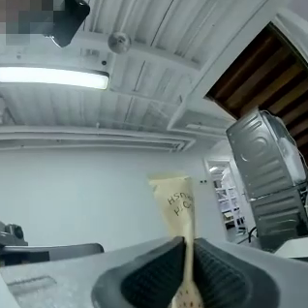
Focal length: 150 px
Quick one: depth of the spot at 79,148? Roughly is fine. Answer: 8 ft
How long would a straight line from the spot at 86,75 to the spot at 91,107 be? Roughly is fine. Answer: 3 ft
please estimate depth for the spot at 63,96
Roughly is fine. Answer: 6 ft
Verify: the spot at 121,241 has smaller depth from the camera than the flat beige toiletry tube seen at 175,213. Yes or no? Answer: no
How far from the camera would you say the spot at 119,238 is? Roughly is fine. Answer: 7 ft
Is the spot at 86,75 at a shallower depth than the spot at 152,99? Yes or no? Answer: yes
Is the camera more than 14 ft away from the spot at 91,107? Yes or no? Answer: no
